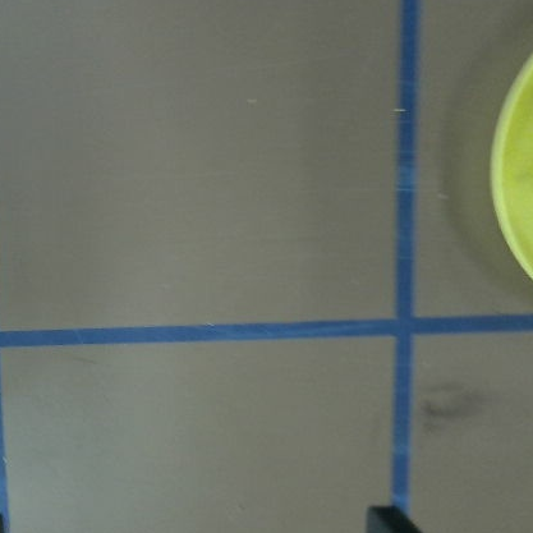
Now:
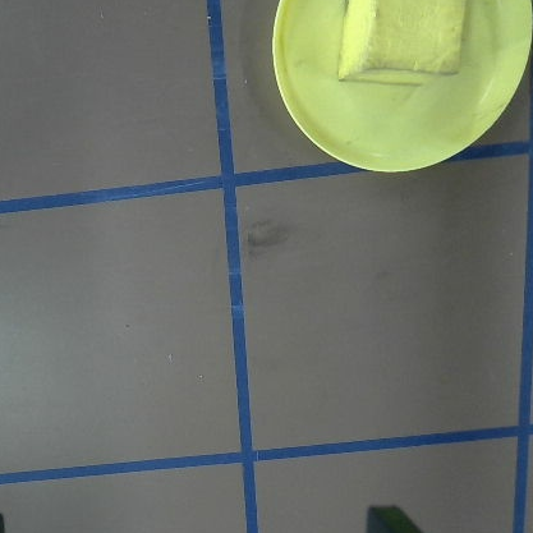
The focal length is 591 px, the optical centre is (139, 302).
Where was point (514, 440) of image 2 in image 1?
out of view
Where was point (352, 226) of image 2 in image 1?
out of view
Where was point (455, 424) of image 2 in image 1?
out of view
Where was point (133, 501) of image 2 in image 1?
out of view
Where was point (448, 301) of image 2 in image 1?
out of view
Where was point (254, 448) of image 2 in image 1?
out of view
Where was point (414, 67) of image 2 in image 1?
out of view
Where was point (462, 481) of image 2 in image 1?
out of view
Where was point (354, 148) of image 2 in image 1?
out of view
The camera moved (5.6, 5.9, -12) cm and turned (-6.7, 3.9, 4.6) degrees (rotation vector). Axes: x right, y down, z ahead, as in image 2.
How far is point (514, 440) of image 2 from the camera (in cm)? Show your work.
Match in image 1: out of view, so can't triangulate
Depth ≈ 51.6 cm
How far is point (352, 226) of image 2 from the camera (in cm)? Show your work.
Match in image 1: out of view, so can't triangulate
Depth ≈ 47.4 cm
